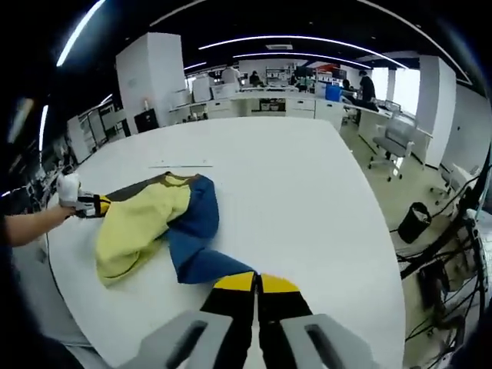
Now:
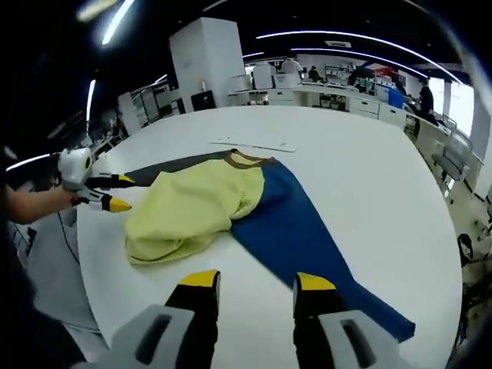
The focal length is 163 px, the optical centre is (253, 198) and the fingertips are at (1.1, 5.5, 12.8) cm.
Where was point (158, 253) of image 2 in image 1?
[123, 266]
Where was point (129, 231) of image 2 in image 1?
[100, 255]
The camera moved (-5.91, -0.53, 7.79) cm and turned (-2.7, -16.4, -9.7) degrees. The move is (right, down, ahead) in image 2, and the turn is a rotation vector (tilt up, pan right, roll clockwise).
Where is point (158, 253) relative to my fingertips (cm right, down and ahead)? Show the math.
In image 1: (123, 266)
Lens distortion: too large to triangulate
Depth by eye ~ 19.6 cm
Right of the camera ~ -13.8 cm
Down from the camera ~ 8.0 cm
From the fingertips = (right, down, depth) - fingertips = (-13.8, 8.0, 19.6) - (1.1, 5.5, 12.8) = (-14.9, 2.5, 6.8) cm
Between the fingers? no
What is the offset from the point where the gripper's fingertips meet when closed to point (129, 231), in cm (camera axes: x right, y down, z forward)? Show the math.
In image 1: (100, 255)
Lens distortion: too large to triangulate
Depth by eye ~ 18.6 cm
Right of the camera ~ -18.5 cm
Down from the camera ~ 5.0 cm
From the fingertips = (right, down, depth) - fingertips = (-18.5, 5.0, 18.6) - (1.1, 5.5, 12.8) = (-19.6, -0.5, 5.8) cm
Between the fingers? no
